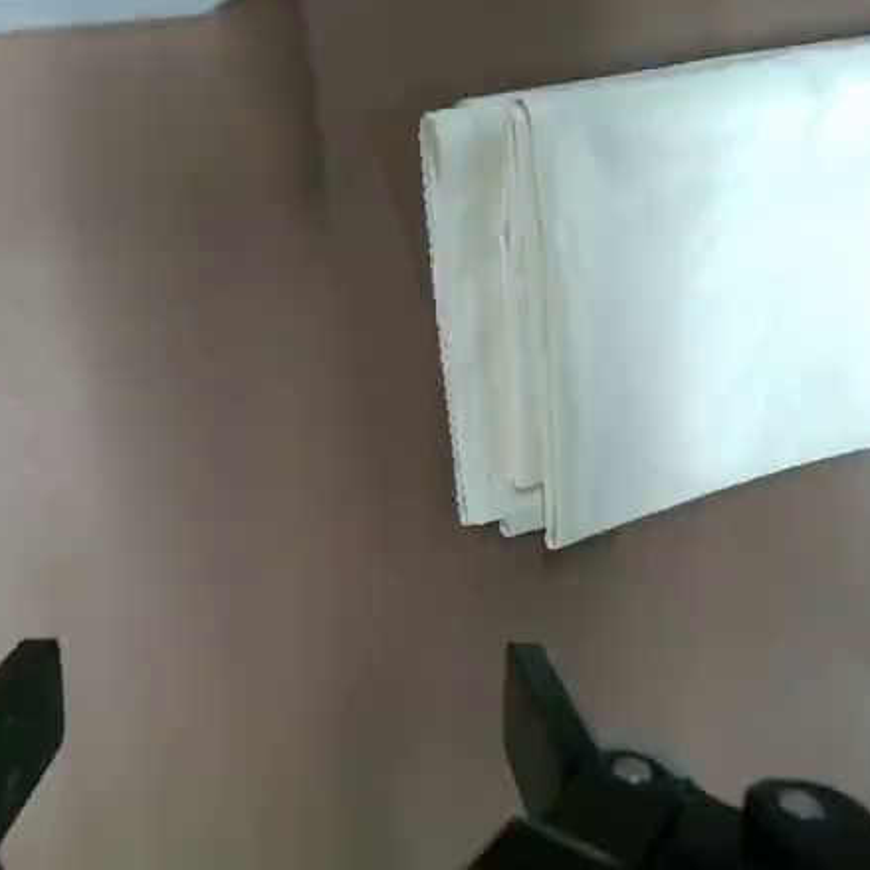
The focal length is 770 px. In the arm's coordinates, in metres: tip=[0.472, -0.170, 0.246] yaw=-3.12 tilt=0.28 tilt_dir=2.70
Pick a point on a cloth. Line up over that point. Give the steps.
Cloth: at (696, 260)
Where the gripper would land: (195, 387)
Offset right in the picture ≈ 0.271 m
Offset up in the picture ≈ 0.060 m
Picture right, in the arm's axes = (cos(yaw), sin(yaw)) = (cos(-3.12), sin(-3.12)) = (-1.000, -0.022)
Picture up, in the arm's axes = (-sin(yaw), cos(yaw)) = (0.022, -1.000)
Move = offset right × picture right + offset up × picture up = 0.271 × (-1.000, -0.022) + 0.060 × (0.022, -1.000) = (-0.270, -0.066) m
Goal = tip + move = (0.472, -0.170) + (-0.270, -0.066) = (0.202, -0.236) m
Distance to move = √((-0.270)² + (-0.066)²) = 0.278 m
Lined up already (within 0.02 m)? 0.278 ≥ 0.02, so no
